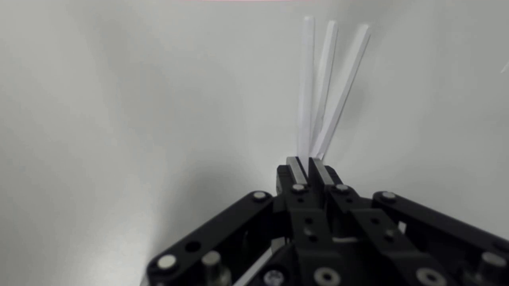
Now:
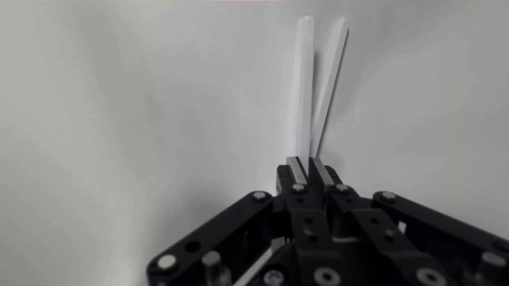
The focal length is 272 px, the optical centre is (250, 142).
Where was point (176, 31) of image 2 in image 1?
[217, 25]
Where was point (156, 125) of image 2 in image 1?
[188, 108]
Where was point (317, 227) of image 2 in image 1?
on the gripper
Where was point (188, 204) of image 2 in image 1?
[209, 179]
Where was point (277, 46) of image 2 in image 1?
[304, 48]
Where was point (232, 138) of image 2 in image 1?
[254, 125]
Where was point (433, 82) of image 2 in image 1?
[434, 93]
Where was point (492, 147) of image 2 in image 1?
[474, 153]
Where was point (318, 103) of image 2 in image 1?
[333, 101]
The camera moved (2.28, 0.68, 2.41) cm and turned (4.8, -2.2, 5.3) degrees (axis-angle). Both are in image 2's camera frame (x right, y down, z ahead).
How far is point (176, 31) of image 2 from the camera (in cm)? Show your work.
In image 1: (217, 25)
Lens distortion: small
With the camera's turn undone = (217, 25) rotated by (-4.8, 2.2, -5.3) degrees = (219, 54)
Shift in x = 219 - 176 = 43 px
Pixels from centre = 219 - 250 = -31 px
Depth = (focal length * move right - pixels from centre * move ahead) / shift = (272 * 2.28 - (-31) * 2.41) / 43 = (620.16 - (-74.71)) / 43 = 694.87 / 43 = 16.2 cm
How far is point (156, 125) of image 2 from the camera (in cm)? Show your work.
In image 1: (188, 108)
Lens distortion: small
With the camera's turn undone = (188, 108) rotated by (-4.8, 2.2, -5.3) degrees = (197, 136)
Shift in x = 197 - 156 = 41 px
Pixels from centre = 197 - 250 = -53 px
Depth = (focal length * move right - pixels from centre * move ahead) / shift = (272 * 2.28 - (-53) * 2.41) / 41 = (620.16 - (-127.73)) / 41 = 747.89 / 41 = 18.2 cm
